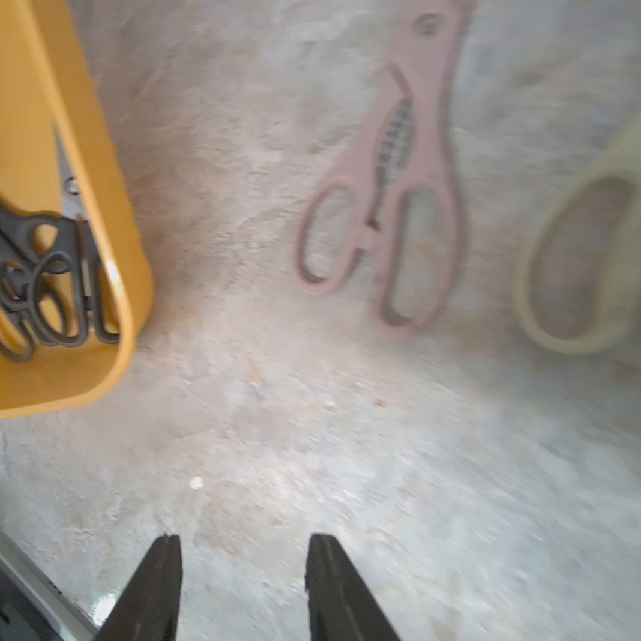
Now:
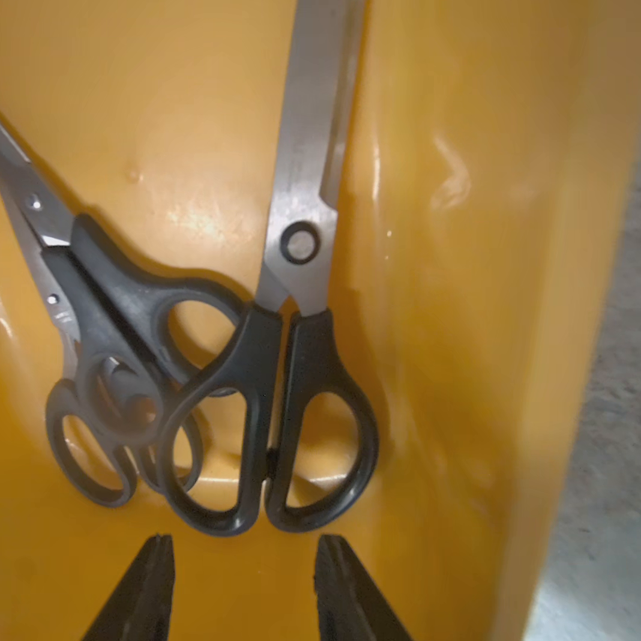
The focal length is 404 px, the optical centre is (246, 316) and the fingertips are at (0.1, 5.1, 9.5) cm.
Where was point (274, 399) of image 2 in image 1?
[81, 267]
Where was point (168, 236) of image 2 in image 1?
[25, 197]
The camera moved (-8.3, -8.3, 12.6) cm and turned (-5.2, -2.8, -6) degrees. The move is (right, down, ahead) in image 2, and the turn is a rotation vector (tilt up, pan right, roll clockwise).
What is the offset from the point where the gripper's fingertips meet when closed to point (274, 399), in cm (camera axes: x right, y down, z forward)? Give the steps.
In image 1: (81, 267)
Lens distortion: small
Without the rotation = (81, 267) rotated by (5.2, 2.8, 6) degrees = (109, 215)
Shift in y = 215 − 399 = -184 px
Pixels from centre = 215 − 316 = -101 px
Depth = (focal length × move down − pixels from centre × move ahead) / shift = (404 × (-8.3) − (-101) × 12.6) / (-184) = (-3353.2 − (-1272.6)) / (-184) = -2080.6 / (-184) = 11.3 cm
Right of the camera = (x − centre x) × depth / focal length = (274 − 246) × 11.3 / 404 = 0.8 cm
Down from the camera = (y − centre y) × depth / focal length = (399 − 316) × 11.3 / 404 = 2.3 cm
Offset = (right, down, depth) − fingertips = (0.8, 2.3, 11.3) − (0.1, 5.1, 9.5) = (0.7, -2.8, 1.8) cm
Would closing now pinch that exact spot? no
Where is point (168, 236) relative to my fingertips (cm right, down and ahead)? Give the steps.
In image 1: (25, 197)
Lens distortion: small, but non-square pixels can throw off triangulation
Estimated depth ≈ 11.3 cm
Right of the camera = (x − centre x) × depth / focal length = (168 − 246) × 11.3 / 404 = -2.2 cm
Down from the camera = (y − centre y) × depth / focal length = (236 − 316) × 11.3 / 404 = -2.2 cm
Offset = (right, down, depth) − fingertips = (-2.2, -2.2, 11.3) − (0.1, 5.1, 9.5) = (-2.3, -7.3, 1.8) cm
Would closing now pinch that exact spot? no
